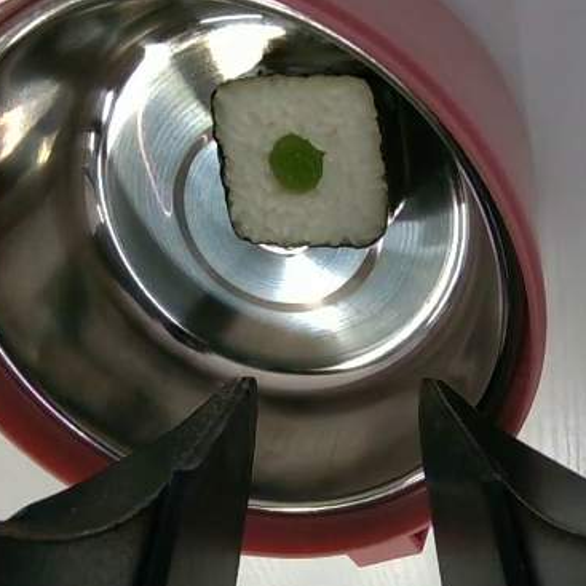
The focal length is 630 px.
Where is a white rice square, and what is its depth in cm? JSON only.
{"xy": [328, 110], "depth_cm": 13.9}
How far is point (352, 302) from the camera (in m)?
0.19
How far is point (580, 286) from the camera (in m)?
0.18
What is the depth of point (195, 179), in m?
0.18
